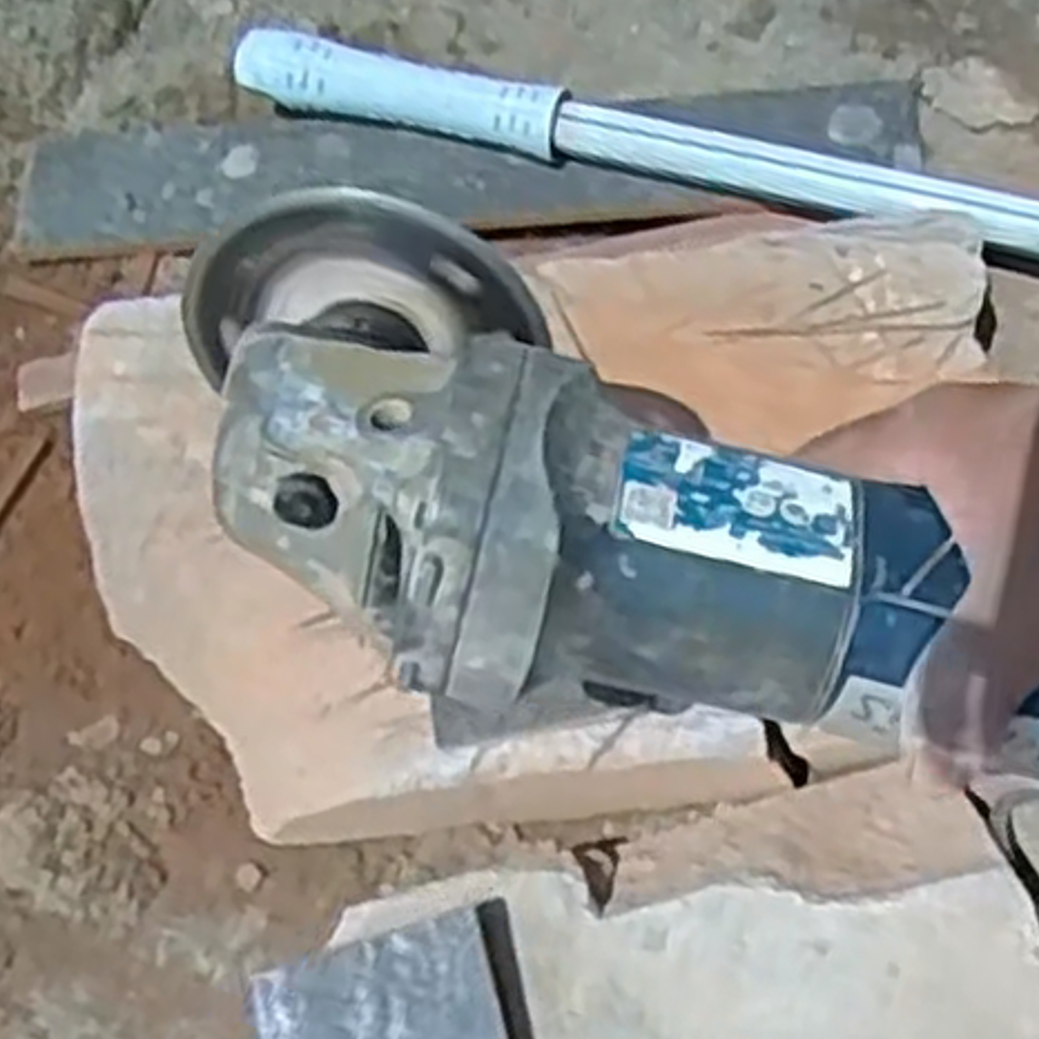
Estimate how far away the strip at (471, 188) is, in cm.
68.2
